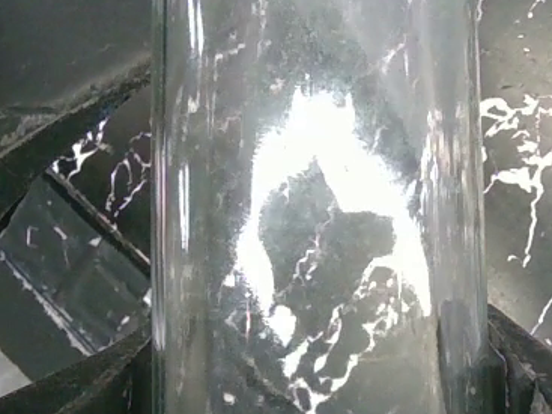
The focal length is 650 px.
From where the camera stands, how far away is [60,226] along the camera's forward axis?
0.459 meters

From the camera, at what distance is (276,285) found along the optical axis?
3.89 inches

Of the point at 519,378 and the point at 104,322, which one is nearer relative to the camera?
the point at 519,378

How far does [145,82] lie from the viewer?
0.170 m

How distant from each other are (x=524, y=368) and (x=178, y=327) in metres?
0.054

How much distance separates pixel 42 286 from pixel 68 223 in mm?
49

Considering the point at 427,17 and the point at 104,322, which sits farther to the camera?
the point at 104,322

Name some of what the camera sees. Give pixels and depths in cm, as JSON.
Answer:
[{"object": "wine bottle", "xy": [316, 172], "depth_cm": 9.9}]

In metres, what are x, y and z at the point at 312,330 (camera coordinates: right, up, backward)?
(0.006, -0.019, -0.098)

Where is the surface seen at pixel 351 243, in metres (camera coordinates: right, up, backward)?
(0.012, -0.006, -0.099)

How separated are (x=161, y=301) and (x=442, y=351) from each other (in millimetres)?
47

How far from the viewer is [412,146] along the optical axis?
100 mm

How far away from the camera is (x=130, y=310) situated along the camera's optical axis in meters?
0.440

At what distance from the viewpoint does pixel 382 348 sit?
98 millimetres

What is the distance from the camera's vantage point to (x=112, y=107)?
0.561 feet

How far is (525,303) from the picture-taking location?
337 mm

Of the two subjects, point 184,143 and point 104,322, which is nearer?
point 184,143
